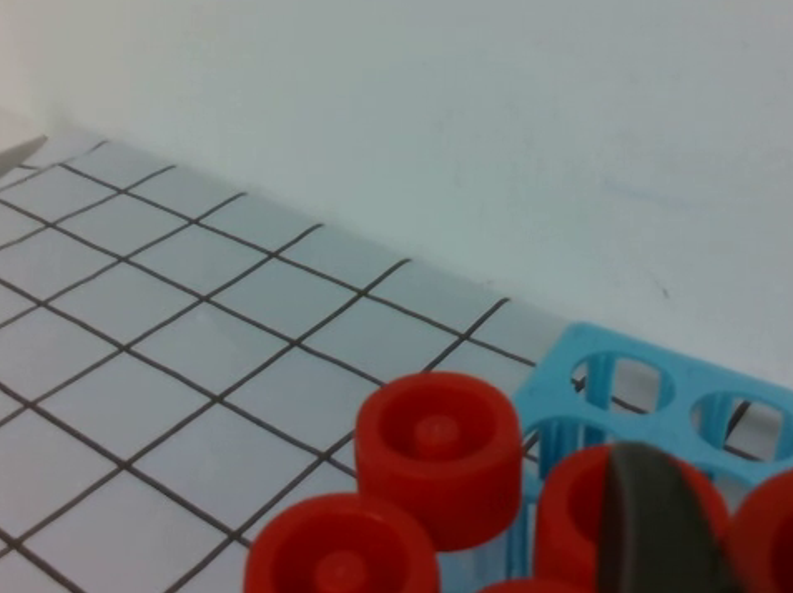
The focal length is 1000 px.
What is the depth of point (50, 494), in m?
0.305
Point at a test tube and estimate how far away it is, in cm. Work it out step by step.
Position in the image: (346, 558)
Endpoints: (246, 559), (434, 559)
Apparent span = 434 - 246 = 188 px
Actual span: about 2.9 cm
Distance = focal length * actual span / apparent span = 1000 * 2.9 / 188 = 15.4 cm
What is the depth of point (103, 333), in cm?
37.7
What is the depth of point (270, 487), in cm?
30.8
